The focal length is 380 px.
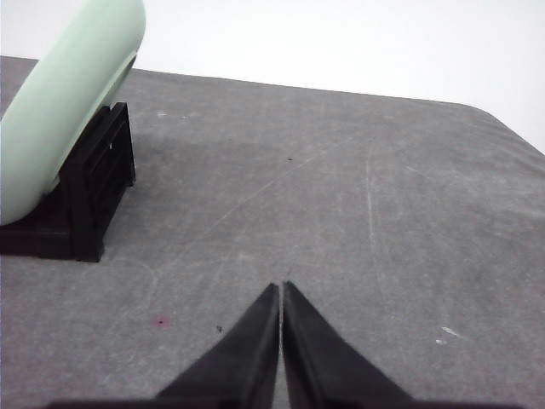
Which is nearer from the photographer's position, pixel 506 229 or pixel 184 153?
pixel 506 229

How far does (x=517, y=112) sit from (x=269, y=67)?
462mm

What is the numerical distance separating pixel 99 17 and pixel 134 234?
0.535 ft

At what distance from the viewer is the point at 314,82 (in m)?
0.686

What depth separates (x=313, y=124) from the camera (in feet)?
1.821

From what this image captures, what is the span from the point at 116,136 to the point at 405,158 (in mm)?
344

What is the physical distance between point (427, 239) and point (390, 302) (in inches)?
3.88

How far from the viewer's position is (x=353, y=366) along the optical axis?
0.075 meters

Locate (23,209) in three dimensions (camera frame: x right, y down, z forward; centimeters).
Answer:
(-15.6, 0.3, 23.5)

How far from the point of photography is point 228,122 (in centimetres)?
52.3

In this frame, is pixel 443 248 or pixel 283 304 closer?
pixel 283 304

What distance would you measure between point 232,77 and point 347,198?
390 mm

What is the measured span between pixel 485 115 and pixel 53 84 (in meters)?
0.696

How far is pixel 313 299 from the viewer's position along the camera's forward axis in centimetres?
27.6

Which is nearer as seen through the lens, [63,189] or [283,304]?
[283,304]

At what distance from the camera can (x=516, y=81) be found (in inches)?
26.87

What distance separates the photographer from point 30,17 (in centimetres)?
62.0

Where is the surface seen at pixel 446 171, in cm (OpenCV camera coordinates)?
(20.5, -3.9, 47.4)

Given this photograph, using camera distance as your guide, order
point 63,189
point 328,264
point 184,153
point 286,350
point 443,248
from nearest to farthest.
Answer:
point 286,350 < point 63,189 < point 328,264 < point 443,248 < point 184,153

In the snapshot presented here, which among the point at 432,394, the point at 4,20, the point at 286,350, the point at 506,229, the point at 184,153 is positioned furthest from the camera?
the point at 4,20

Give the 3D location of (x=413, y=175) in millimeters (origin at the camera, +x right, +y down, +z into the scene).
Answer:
(158, -34, 457)

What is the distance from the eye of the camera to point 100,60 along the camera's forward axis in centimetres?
21.2

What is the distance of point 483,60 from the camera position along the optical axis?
665 millimetres
